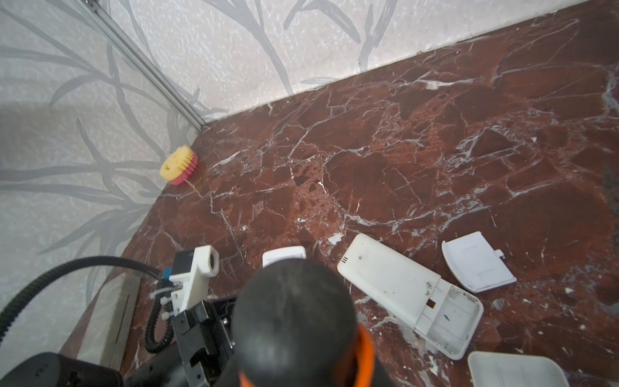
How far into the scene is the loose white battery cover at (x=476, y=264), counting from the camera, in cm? 21.0 cm from the camera.
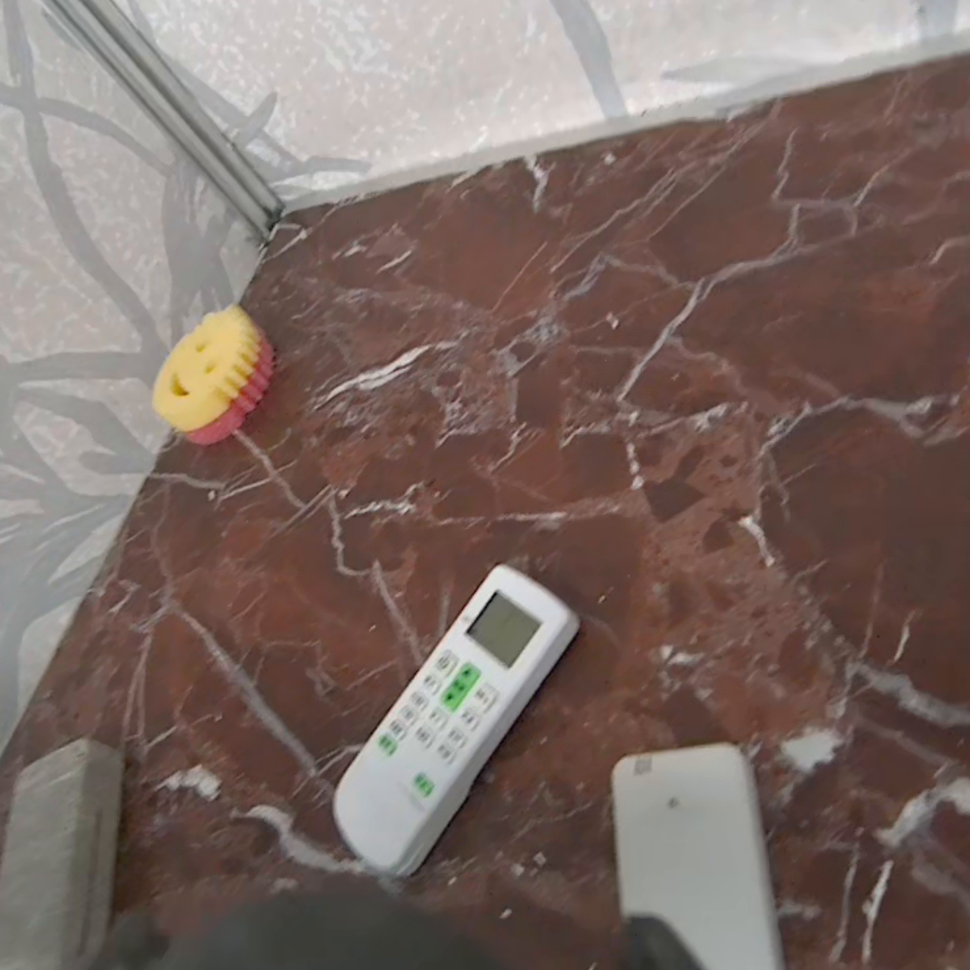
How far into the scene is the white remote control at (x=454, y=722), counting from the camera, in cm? 42.8 cm from the camera.
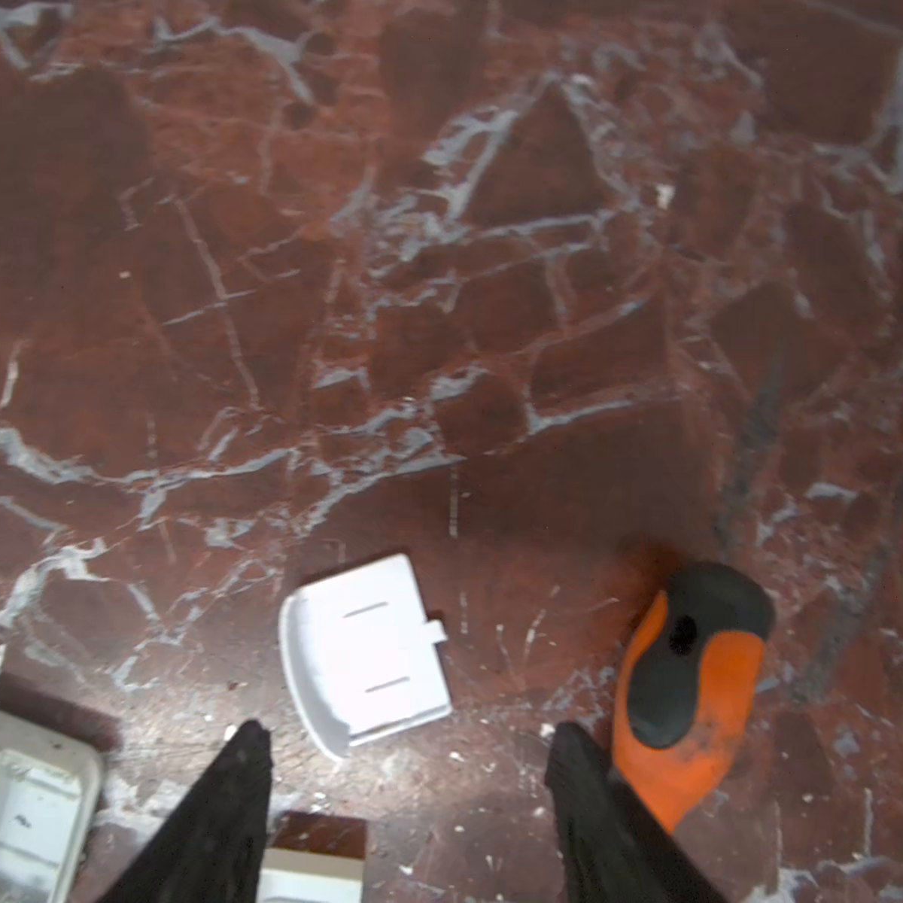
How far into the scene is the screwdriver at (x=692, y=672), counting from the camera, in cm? 13.4 cm from the camera.
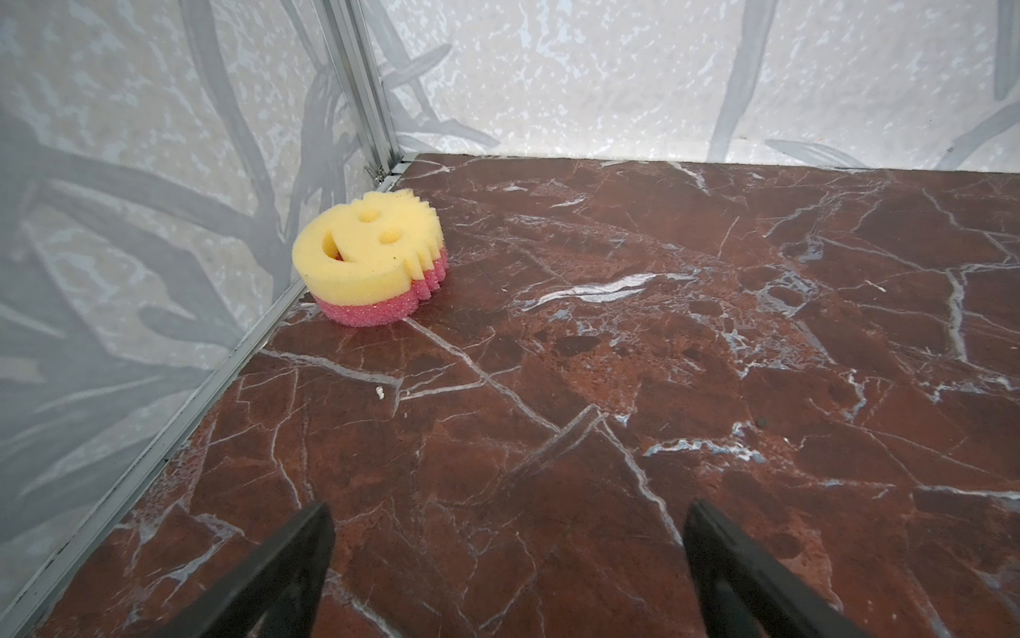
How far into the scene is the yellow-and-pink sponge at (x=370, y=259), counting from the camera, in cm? 23.2 cm from the camera.
